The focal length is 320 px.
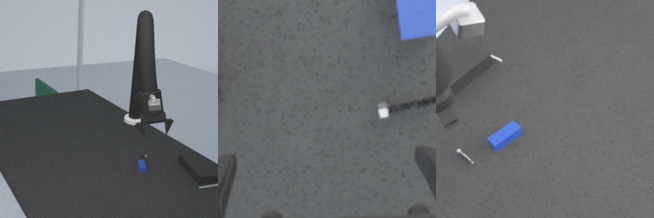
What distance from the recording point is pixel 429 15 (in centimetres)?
17.9

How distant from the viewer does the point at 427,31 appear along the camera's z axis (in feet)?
0.596

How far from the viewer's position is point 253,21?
0.211 m

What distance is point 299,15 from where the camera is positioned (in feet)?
0.673

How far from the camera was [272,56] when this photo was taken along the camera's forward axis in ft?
0.710

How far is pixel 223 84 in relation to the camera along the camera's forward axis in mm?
228

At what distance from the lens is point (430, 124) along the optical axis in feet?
0.703

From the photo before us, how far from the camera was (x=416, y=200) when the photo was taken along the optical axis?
232mm
